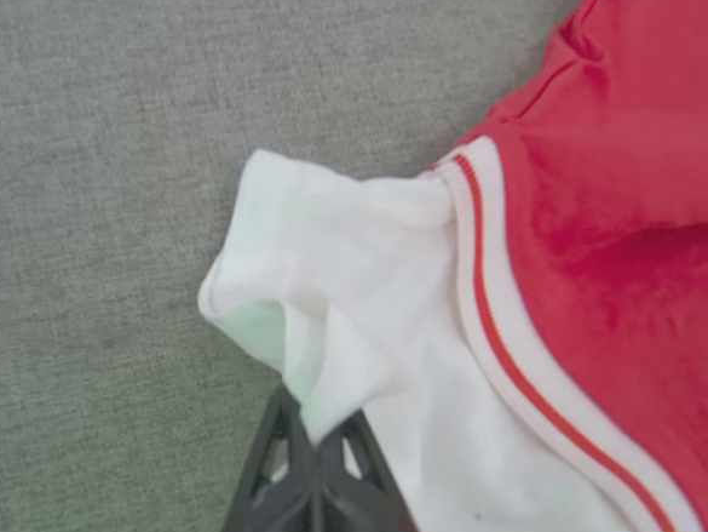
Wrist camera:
Operator: depth check: point (15, 49) vs point (310, 241), which is farther
Robot: point (15, 49)
Operator: how far apart point (15, 49) and point (514, 91)
Use centimetres. Digits only.
Robot: 13
Operator: Please estimate how far point (310, 241) lies from point (581, 170). Use centimetres. Digits only.
Robot: 6
